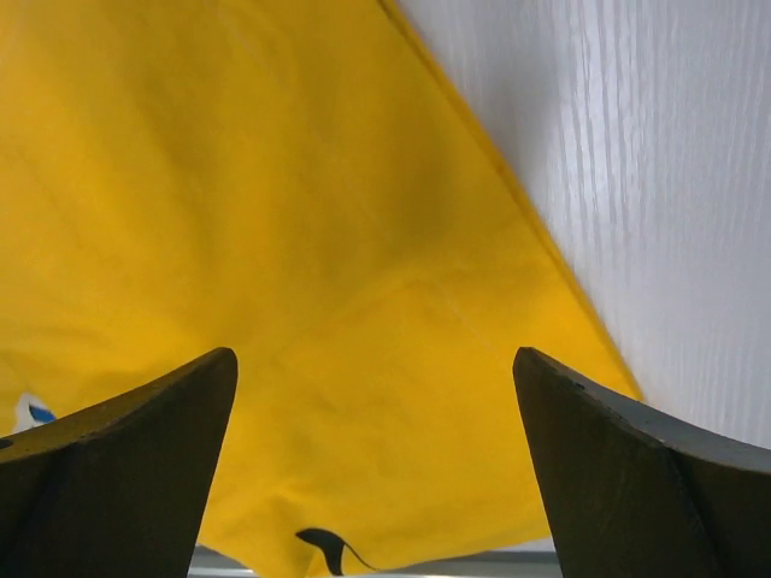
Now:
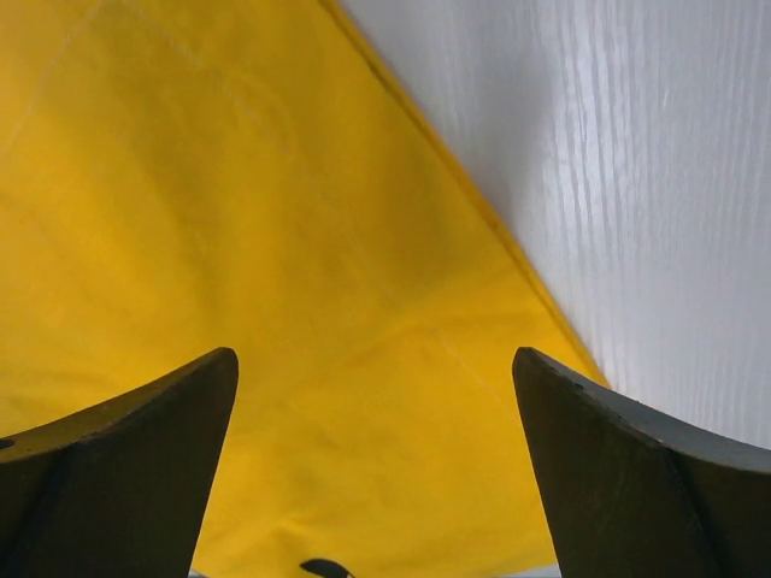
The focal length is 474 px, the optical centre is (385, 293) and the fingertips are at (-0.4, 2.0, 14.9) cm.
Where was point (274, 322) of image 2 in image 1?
[269, 272]
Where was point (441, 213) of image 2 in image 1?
[446, 156]
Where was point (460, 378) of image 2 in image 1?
[462, 336]
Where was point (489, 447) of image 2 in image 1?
[490, 411]
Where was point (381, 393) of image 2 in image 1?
[380, 350]
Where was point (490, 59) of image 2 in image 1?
out of view
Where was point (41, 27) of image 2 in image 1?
out of view
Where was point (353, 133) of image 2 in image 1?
[357, 69]
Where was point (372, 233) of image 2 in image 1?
[374, 177]
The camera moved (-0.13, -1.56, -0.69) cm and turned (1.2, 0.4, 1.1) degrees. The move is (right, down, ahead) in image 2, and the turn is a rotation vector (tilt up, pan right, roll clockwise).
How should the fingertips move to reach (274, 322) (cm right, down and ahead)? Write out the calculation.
In image 1: (269, 272)
Lens distortion: small
Corrected for the turn = (269, 272) rotated by (-1.2, -0.4, -1.1) degrees = (265, 284)
Parallax in y = 284 − 322 = -38 px
Pixels from centre = 284 − 293 = -9 px
Depth = (focal length × move down − pixels from centre × move ahead) ÷ parallax = (474 × (-1.56) − (-9) × (-0.69)) ÷ (-38) = (-739.44 − 6.21) ÷ (-38) = -745.65 ÷ (-38) = 19.6 cm
Right of the camera = (x − centre x) × depth ÷ focal length = (274 − 385) × 19.6 ÷ 474 = -4.6 cm
Down from the camera = (y − centre y) × depth ÷ focal length = (322 − 293) × 19.6 ÷ 474 = 1.2 cm
From the fingertips = (right, down, depth) − fingertips = (-4.6, 1.2, 19.6) − (-0.4, 2.0, 14.9) = (-4.2, -0.8, 4.7) cm
Between the fingers? no
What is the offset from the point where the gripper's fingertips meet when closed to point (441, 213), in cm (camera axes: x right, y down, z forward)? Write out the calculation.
In image 1: (446, 156)
Lens distortion: small
Corrected for the turn = (446, 156) rotated by (-1.2, -0.4, -1.1) degrees = (440, 166)
Parallax in y = 166 − 213 = -47 px
Pixels from centre = 166 − 293 = -127 px
Depth = (focal length × move down − pixels from centre × move ahead) ÷ parallax = (474 × (-1.56) − (-127) × (-0.69)) ÷ (-47) = (-739.44 − 87.63) ÷ (-47) = -827.07 ÷ (-47) = 17.6 cm
Right of the camera = (x − centre x) × depth ÷ focal length = (441 − 385) × 17.6 ÷ 474 = 2.1 cm
Down from the camera = (y − centre y) × depth ÷ focal length = (213 − 293) × 17.6 ÷ 474 = -3.0 cm
From the fingertips = (right, down, depth) − fingertips = (2.1, -3.0, 17.6) − (-0.4, 2.0, 14.9) = (2.5, -5.0, 2.7) cm
Between the fingers? no
